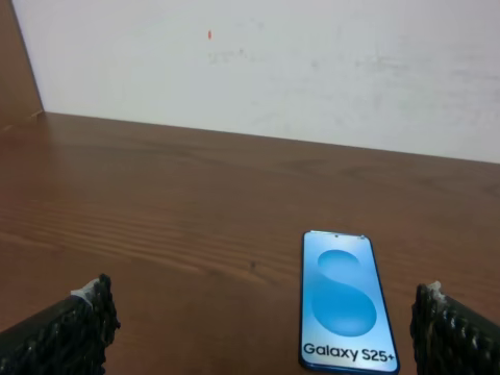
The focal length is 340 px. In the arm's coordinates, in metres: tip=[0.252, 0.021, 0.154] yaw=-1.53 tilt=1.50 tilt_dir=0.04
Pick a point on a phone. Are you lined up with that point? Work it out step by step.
Phone: pixel (346, 339)
Where the gripper would land if lowered straight down: below the picture
Gap right in the picture ~ 0.071 m
Gap up in the picture ~ 0.103 m
Picture right, in the arm's axes = (cos(yaw), sin(yaw)) = (cos(-1.53), sin(-1.53)) = (0.041, -0.999)
Picture up, in the arm's axes = (-sin(yaw), cos(yaw)) = (0.999, 0.041)
Move = gap right * picture right + gap up * picture up = 0.071 * (0.041, -0.999) + 0.103 * (0.999, 0.041) = (0.106, -0.067) m
Goal = tip + move = (0.252, 0.021) + (0.106, -0.067) = (0.358, -0.046) m
Distance to move = sqrt(0.106**2 + (-0.067)**2) = 0.125 m
Lined up (within 0.02 m)? 0.125 >= 0.02, so no
